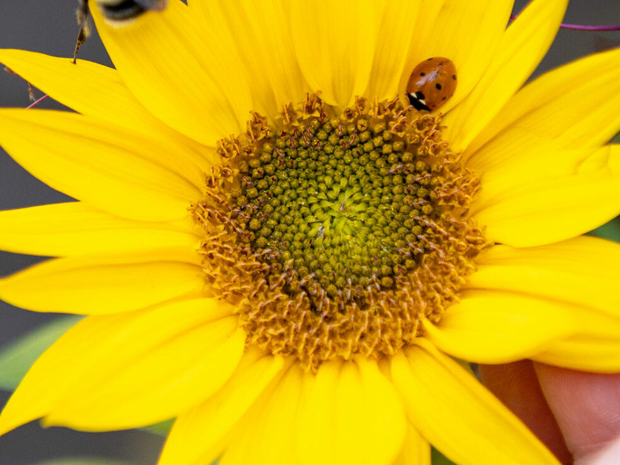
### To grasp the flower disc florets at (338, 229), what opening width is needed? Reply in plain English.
The flower disc florets at (338, 229) is roughly 4 cm across.

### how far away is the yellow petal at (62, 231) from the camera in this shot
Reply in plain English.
The yellow petal at (62, 231) has a depth from the camera of 16 cm.

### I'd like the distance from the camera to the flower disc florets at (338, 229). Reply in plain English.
Looking through the camera, the flower disc florets at (338, 229) is about 18 cm away.

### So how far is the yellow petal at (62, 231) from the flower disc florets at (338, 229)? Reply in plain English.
The 3D distance between the yellow petal at (62, 231) and the flower disc florets at (338, 229) comes to 4 cm.

